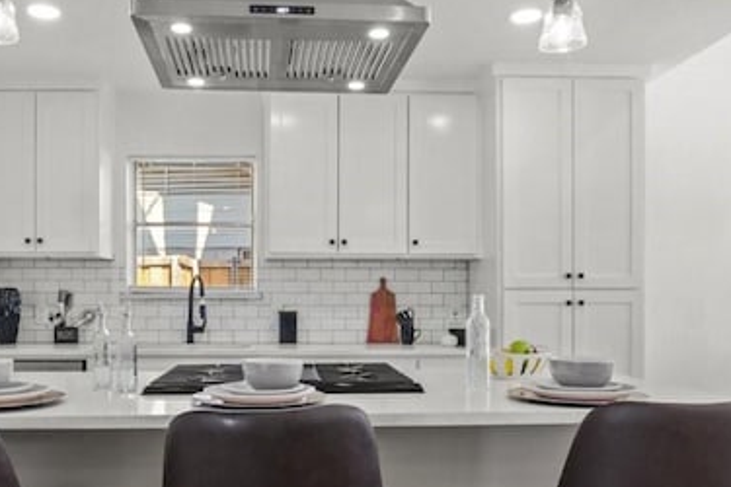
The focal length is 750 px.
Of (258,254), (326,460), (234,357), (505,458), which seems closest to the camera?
(326,460)

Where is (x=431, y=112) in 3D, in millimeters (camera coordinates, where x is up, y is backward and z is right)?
(750, -4459, 372)

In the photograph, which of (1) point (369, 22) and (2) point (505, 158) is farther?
(2) point (505, 158)

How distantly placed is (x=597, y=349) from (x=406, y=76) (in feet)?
6.09

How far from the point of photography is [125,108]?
461 centimetres

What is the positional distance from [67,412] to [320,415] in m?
0.57

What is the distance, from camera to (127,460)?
174 centimetres

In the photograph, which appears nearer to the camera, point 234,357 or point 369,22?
point 369,22

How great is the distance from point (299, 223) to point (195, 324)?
0.90m

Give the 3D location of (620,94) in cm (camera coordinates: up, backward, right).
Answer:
(80, -431, 138)

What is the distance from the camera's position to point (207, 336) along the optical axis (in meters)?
4.52

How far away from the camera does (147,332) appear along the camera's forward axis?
4.53m

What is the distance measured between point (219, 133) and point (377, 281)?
4.39 ft

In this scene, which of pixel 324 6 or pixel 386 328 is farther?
pixel 386 328

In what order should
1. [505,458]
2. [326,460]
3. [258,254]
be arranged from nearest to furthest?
1. [326,460]
2. [505,458]
3. [258,254]

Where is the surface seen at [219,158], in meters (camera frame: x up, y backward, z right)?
(0.52, -4.65, -0.91)

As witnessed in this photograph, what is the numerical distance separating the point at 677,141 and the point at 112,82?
3.45m

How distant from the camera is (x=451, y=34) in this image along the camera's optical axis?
379 centimetres

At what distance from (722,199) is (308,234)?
2.59 meters

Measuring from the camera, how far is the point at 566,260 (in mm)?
4201

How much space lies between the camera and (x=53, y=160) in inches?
165

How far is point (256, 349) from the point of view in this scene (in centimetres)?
405

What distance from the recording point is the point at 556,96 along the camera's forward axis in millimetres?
4263
